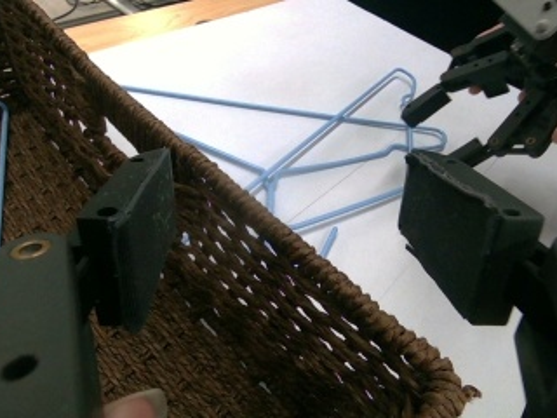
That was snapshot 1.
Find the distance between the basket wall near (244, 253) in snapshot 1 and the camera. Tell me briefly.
Roughly 17.6 cm from the viewpoint.
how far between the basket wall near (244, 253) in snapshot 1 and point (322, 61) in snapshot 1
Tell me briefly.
My estimate is 38.6 cm.
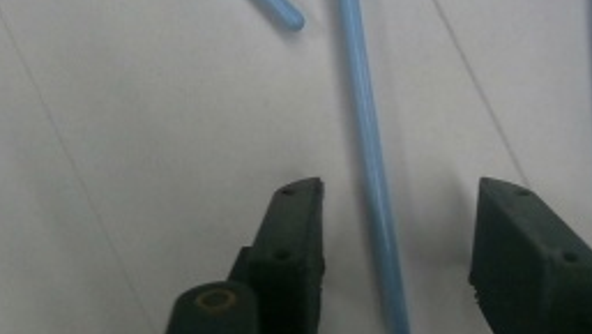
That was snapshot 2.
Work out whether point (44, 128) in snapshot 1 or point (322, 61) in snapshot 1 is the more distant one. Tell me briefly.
The more distant is point (322, 61) in snapshot 1.
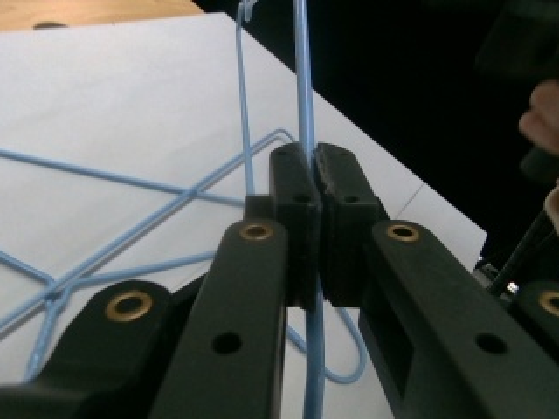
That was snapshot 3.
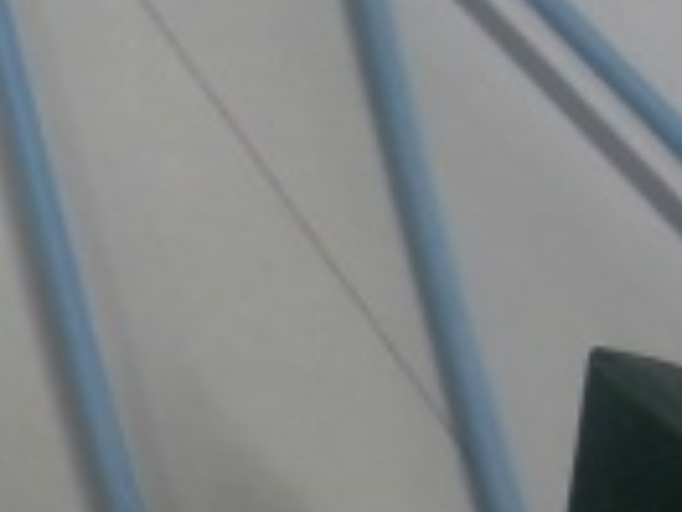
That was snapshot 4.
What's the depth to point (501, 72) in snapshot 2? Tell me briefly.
I'd estimate 11.2 cm.
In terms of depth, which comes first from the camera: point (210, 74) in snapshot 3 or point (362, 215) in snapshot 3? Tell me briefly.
Point (362, 215) in snapshot 3 is nearer the lens.
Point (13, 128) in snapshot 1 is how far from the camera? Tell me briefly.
30.3 cm, roughly.
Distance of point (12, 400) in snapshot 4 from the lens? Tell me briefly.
Looks like 14.9 cm.
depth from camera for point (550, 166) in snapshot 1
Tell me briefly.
43.7 cm.
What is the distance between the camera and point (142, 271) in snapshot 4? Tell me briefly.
Depth: 16.0 cm.
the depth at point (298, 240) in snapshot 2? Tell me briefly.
I'd say 7.5 cm.
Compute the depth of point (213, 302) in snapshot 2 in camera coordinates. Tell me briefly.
Point (213, 302) in snapshot 2 sits about 6.8 cm away.
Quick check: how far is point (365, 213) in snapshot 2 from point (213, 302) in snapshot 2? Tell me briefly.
I get 5.3 cm.
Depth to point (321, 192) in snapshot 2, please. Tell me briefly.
That's 10.8 cm.
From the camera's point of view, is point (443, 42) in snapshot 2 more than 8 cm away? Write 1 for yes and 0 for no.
1
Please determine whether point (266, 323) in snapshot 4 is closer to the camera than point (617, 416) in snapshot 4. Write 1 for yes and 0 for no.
0
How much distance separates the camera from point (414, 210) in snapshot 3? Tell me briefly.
Approximately 46.3 cm.
